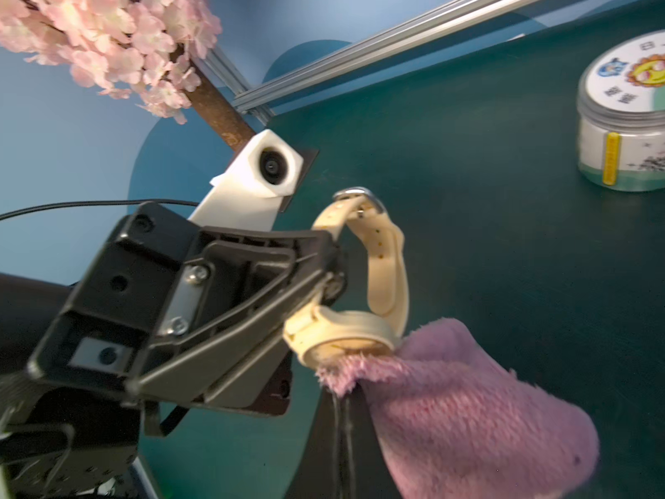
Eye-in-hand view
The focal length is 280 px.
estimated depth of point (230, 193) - 168 millimeters
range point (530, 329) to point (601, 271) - 74 millimeters
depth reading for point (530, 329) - 250 millimeters
